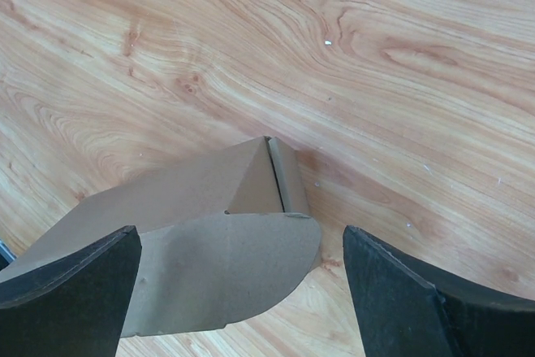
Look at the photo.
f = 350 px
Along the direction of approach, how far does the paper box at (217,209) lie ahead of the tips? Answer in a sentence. The gripper's remaining advance to be level with the paper box at (217,209) is 1.3 cm.
